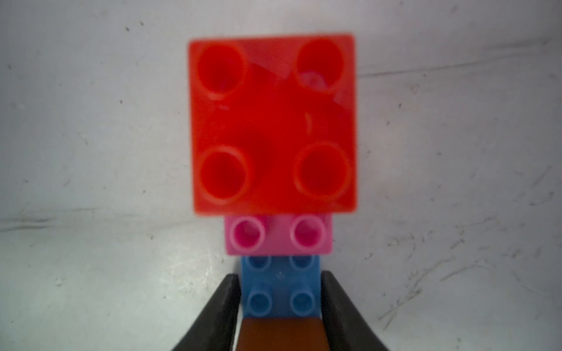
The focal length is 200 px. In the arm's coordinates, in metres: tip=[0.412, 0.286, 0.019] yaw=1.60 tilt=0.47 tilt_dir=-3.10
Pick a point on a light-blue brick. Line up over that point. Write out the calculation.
Light-blue brick: pixel (281, 288)
Where the gripper would land: (278, 284)
Error right in the image ≈ 0.001 m
Error up in the image ≈ 0.008 m (measured in the arm's xy plane; from this camera angle, the point appears below the landing spot)
Image right, in the arm's axes = (cos(yaw), sin(yaw)) = (cos(1.60), sin(1.60)) = (-0.029, 1.000)
Image up, in the arm's axes = (-sin(yaw), cos(yaw)) = (-1.000, -0.029)
Move = error right · image right + error up · image up = 0.001 · (-0.029, 1.000) + 0.008 · (-1.000, -0.029) = (-0.008, 0.001) m
Target = tip + move = (0.412, 0.286) + (-0.008, 0.001) = (0.404, 0.287) m
Length of the move = √((-0.008)² + 0.001²) = 0.008 m
Already lined up (within 0.02 m)? 0.008 < 0.02, so yes
